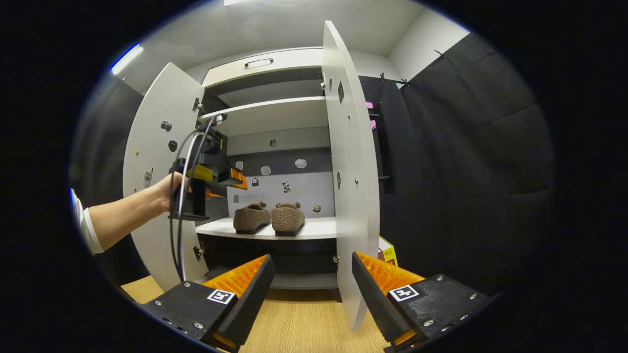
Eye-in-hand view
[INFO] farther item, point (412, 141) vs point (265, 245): point (412, 141)
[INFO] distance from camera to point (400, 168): 33.8 inches
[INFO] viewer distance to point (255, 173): 28.4 inches
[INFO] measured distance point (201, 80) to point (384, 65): 81.3 inches
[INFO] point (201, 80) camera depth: 17.4 inches
